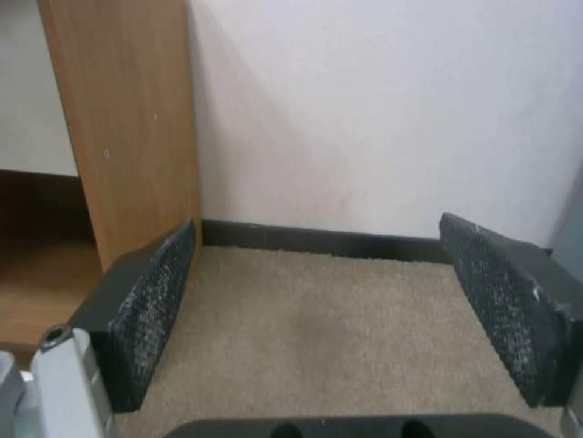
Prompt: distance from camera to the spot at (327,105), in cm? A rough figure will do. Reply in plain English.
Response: In camera coordinates, the spot at (327,105) has a depth of 62 centimeters.

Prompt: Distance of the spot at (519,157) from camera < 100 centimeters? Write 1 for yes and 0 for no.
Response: 1

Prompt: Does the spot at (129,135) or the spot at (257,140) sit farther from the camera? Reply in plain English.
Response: Measured from the camera, the farther of the spot at (129,135) and the spot at (257,140) is the spot at (257,140).

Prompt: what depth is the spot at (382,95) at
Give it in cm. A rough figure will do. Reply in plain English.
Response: The distance between the lens and the spot at (382,95) is 61 centimeters.

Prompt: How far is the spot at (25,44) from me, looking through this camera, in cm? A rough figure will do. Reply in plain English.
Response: The camera's distance to the spot at (25,44) comes out to 28 centimeters.

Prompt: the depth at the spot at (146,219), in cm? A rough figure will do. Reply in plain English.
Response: From the lens, the spot at (146,219) is about 45 centimeters away.

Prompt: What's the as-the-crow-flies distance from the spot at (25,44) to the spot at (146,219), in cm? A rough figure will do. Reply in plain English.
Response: Measured point to point, the spot at (25,44) and the spot at (146,219) are 22 centimeters apart.

